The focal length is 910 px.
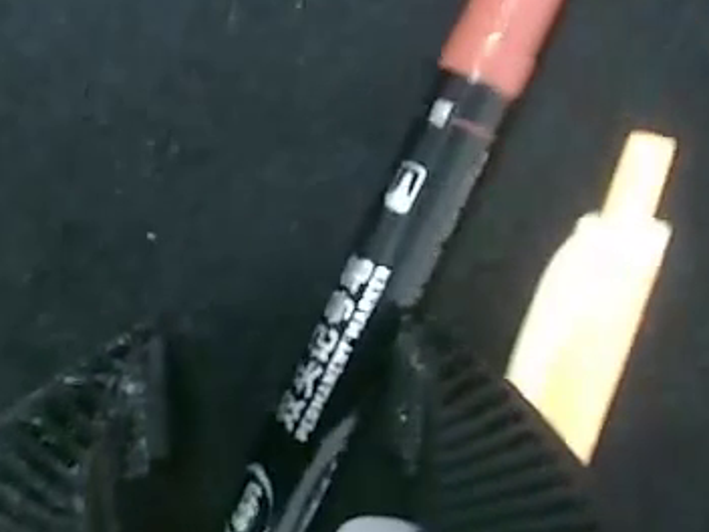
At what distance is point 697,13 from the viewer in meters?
0.120

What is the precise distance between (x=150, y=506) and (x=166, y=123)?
0.177ft

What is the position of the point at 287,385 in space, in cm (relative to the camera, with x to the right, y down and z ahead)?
(-0.9, 1.6, 12.4)

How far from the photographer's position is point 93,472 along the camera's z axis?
0.101 meters

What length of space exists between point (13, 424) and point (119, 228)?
0.029 meters

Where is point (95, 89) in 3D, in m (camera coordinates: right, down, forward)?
(-0.033, -0.022, 0.112)

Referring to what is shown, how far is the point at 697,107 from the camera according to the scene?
0.123m

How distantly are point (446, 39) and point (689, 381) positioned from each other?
0.058m

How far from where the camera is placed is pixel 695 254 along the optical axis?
0.129 metres

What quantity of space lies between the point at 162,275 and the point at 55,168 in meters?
0.020

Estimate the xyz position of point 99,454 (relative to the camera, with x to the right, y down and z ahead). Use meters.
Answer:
(-0.029, 0.022, 0.104)

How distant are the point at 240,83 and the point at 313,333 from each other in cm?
3.5

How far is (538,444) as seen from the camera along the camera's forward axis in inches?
4.22

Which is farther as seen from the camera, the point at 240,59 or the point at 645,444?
the point at 645,444

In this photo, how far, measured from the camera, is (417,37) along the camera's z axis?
0.380 ft

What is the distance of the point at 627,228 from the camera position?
0.411ft

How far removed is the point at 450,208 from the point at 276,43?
30mm

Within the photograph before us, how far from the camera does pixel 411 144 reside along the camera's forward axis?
11.8cm

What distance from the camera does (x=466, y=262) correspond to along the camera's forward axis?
125mm
